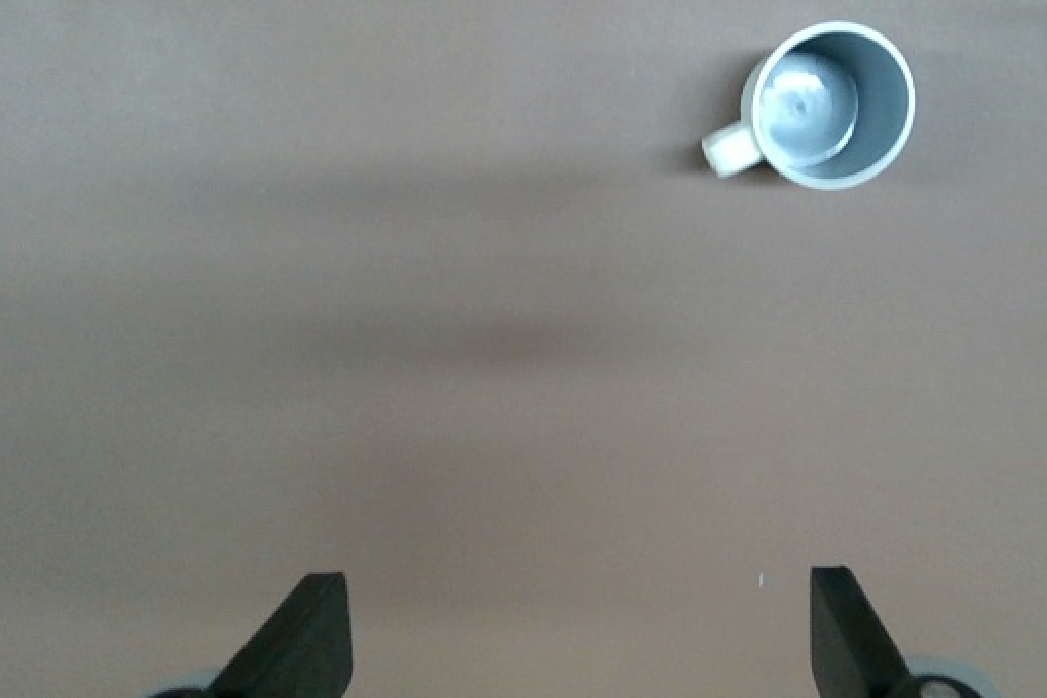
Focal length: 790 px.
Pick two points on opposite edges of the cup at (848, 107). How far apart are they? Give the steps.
Real size ≈ 9.4 cm
Opposite edges: (742, 93), (913, 116)
Size in pixels = √((913 - 742)² + (116 - 93)²) = 173 px
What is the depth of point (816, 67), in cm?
47.6
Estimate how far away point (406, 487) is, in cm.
55.5
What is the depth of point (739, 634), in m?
0.57
